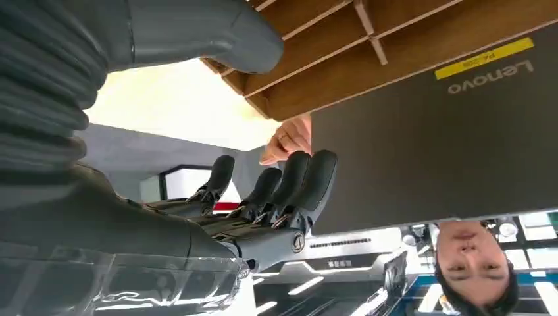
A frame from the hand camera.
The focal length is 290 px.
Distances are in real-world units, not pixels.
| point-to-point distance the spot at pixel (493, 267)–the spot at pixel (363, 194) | 59 cm. |
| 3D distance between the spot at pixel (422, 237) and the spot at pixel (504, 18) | 211 cm. |
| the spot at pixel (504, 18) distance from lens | 16 cm. |
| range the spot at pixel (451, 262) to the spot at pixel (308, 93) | 67 cm. |
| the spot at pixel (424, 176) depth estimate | 24 cm. |
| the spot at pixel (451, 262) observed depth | 68 cm. |
